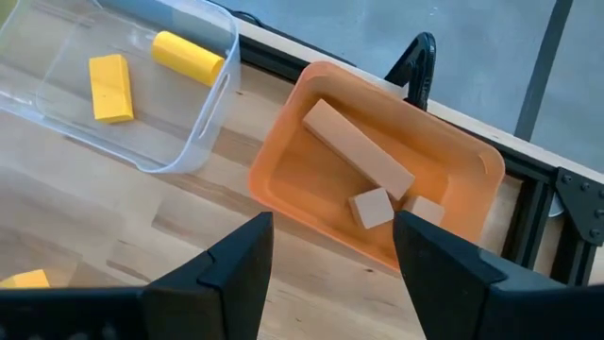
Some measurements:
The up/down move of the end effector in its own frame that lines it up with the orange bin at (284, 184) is 65 mm down.
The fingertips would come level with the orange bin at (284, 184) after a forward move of 185 mm.
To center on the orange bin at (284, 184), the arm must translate left.
